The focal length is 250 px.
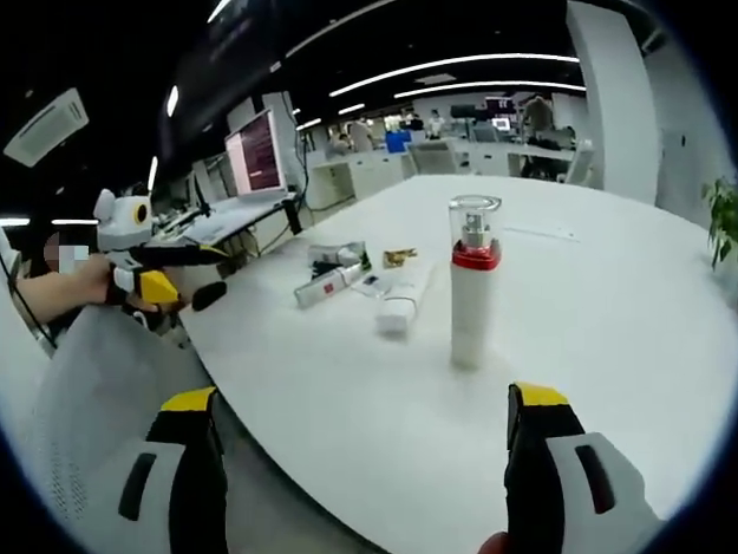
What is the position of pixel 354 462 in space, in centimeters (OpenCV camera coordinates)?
(-1.2, 16.3, 17.6)

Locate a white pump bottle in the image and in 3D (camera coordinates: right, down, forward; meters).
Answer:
(472, 282), at (0.082, 0.004, 0.187)

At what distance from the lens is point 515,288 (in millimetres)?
325

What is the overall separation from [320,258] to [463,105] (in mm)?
5999

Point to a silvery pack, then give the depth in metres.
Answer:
(337, 249), 0.483 metres

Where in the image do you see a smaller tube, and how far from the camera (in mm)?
(327, 279), 403 mm

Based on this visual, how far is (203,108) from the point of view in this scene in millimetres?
534

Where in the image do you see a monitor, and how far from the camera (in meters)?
(256, 144), 0.579 meters

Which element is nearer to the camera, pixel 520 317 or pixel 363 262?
pixel 520 317

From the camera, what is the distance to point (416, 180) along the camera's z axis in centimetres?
110.0

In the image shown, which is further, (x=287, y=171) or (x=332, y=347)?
(x=287, y=171)

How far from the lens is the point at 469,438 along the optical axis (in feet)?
0.565

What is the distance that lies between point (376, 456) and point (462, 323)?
5.67 inches

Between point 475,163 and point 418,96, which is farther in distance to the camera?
point 418,96

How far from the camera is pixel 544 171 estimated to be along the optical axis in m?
2.391

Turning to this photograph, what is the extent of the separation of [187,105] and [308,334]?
98.2 centimetres

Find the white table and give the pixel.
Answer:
(605,339)

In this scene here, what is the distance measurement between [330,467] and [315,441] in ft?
0.106

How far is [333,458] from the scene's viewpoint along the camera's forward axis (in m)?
0.181

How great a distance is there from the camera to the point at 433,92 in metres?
4.861

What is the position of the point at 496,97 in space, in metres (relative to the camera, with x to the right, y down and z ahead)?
(2.572, -3.609, 3.571)

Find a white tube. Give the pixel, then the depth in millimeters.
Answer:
(405,301), 310 millimeters

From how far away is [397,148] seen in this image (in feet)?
8.671
